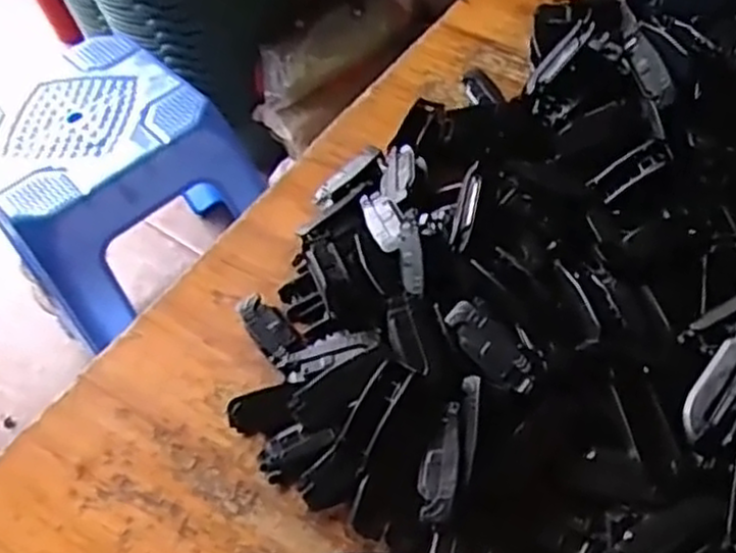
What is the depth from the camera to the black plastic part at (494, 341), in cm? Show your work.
Opposite edges: (455, 305), (530, 388)
Physical span across the view ≈ 4.7 cm
Span in pixels = √((530 − 455)² + (388 − 305)²) = 112 px
Focal length ≈ 760 px
Depth = focal length × physical span / span in pixels = 760 × 4.7 / 112 = 31.9 cm
